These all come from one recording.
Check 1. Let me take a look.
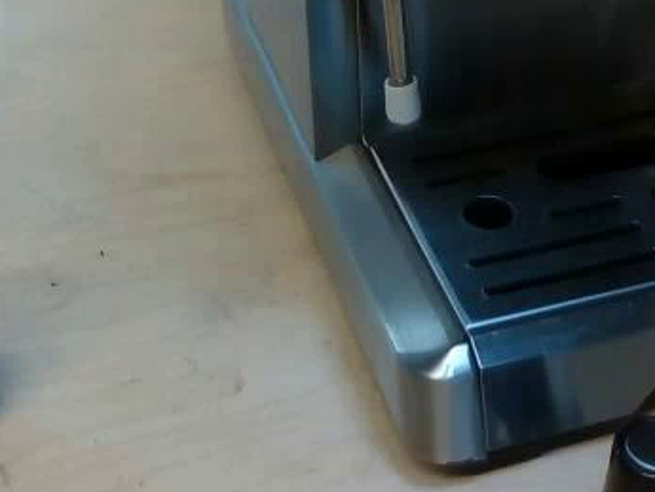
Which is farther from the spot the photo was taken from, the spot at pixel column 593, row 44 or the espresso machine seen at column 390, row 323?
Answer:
spot at pixel column 593, row 44
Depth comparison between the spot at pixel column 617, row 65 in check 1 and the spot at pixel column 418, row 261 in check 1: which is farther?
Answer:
spot at pixel column 617, row 65 in check 1
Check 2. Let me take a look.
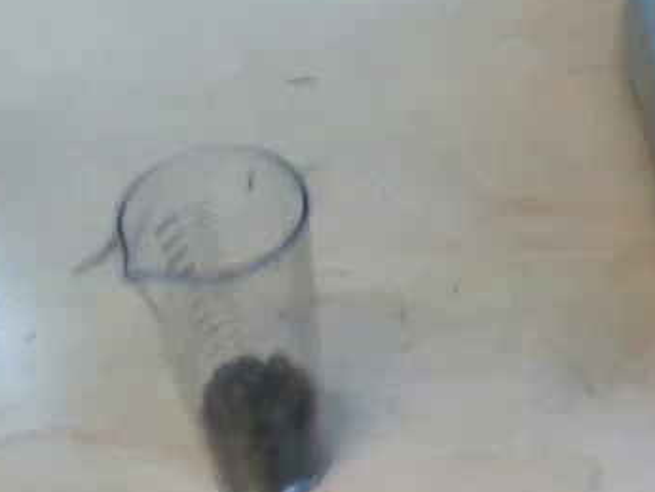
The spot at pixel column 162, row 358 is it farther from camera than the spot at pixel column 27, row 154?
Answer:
No
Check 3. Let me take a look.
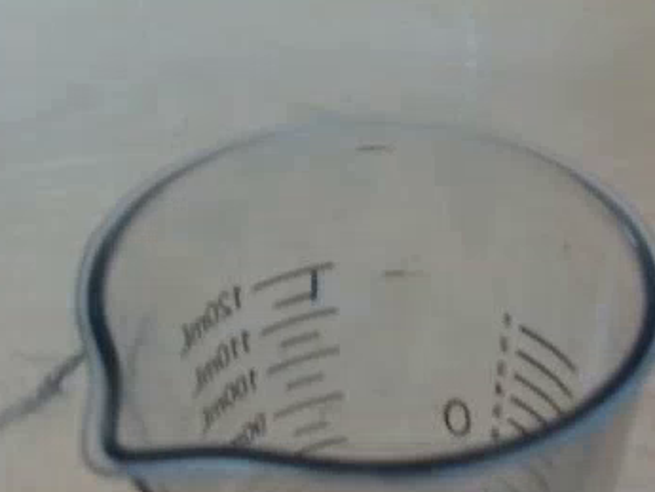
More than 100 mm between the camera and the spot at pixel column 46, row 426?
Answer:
Yes
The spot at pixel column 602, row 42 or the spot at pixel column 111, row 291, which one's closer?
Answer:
spot at pixel column 111, row 291
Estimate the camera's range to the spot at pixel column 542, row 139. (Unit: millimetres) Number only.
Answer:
345
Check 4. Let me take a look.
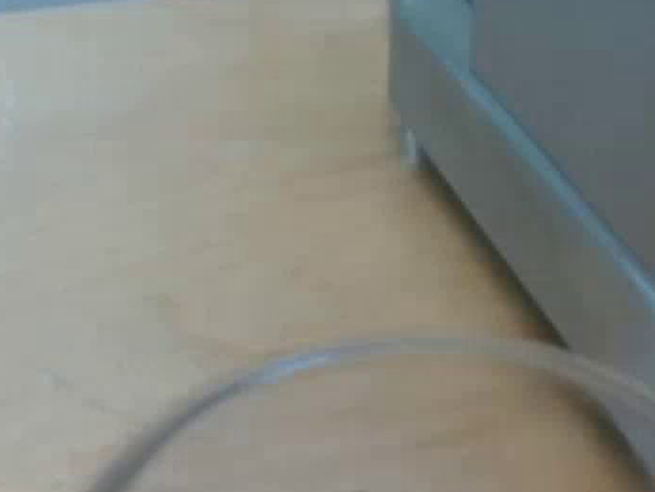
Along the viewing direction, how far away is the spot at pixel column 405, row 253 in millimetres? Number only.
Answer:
315
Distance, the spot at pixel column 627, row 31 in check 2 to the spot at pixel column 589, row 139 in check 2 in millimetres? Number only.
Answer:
47
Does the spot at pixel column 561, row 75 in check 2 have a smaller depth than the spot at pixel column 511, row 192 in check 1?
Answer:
No
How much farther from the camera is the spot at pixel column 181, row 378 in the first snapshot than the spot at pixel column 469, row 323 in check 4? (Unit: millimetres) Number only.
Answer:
154
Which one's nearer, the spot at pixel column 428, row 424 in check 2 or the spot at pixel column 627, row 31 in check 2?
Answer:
spot at pixel column 428, row 424 in check 2
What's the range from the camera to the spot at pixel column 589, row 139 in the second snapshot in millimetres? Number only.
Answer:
492
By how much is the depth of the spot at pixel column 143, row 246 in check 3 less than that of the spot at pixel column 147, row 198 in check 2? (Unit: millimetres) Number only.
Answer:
211
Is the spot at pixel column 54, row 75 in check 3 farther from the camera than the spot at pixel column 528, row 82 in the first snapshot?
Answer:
No
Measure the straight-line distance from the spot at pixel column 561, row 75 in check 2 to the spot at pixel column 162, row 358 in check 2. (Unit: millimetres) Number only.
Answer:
228
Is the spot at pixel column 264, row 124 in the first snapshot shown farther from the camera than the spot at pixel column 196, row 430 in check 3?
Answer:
Yes
